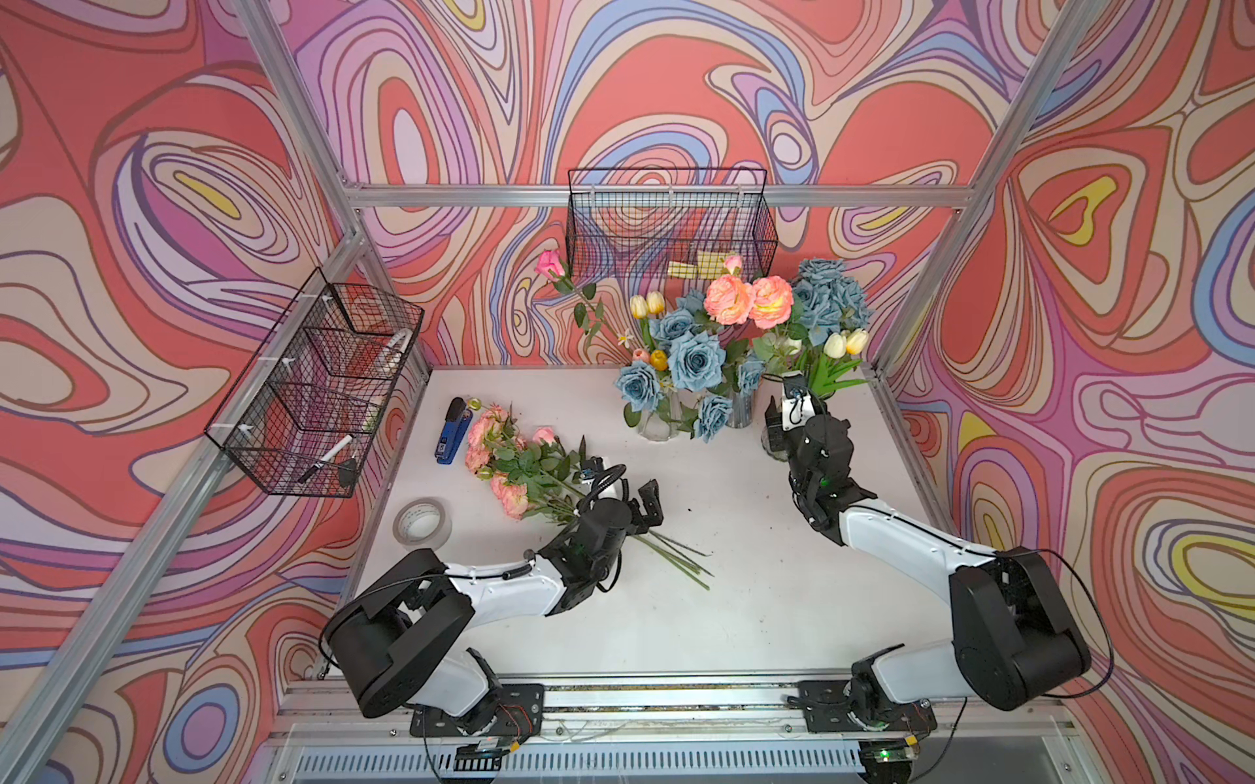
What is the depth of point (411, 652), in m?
0.431
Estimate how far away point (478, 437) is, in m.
0.946
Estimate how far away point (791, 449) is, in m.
0.747
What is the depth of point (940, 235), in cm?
100.1
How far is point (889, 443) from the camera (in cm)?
109.0
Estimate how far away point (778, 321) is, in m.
0.719
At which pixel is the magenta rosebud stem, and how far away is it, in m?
(550, 262), 0.834 m
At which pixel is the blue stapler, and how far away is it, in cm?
(458, 417), 108.2 cm
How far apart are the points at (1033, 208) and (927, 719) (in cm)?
85.0
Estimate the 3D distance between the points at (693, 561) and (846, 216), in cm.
75.8
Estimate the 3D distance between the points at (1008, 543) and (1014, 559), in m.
0.496
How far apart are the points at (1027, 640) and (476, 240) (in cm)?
105.7
